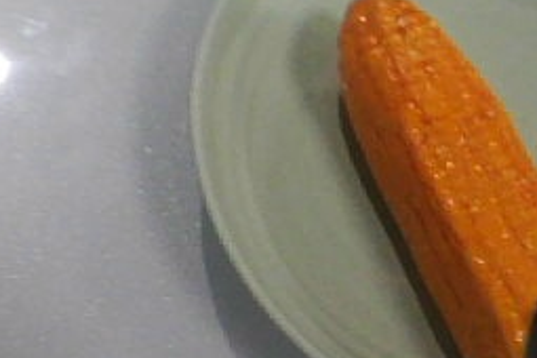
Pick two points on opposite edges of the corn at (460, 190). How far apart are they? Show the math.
Physical span: about 4.2 cm
Endpoints: (399, 225), (528, 153)
Span in the image = sqrt((528 - 399)^2 + (225 - 153)^2) = 148 px
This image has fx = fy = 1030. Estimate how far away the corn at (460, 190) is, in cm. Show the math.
Distance from the camera = focal length * physical span / span in the image = 1030 * 4.2 / 148 = 29.2 cm
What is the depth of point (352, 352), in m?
0.291
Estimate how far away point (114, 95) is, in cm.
33.9
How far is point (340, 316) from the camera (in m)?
0.300
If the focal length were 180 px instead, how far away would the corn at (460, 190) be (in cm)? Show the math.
Distance from the camera = focal length * physical span / span in the image = 180 * 4.2 / 148 = 5.1 cm
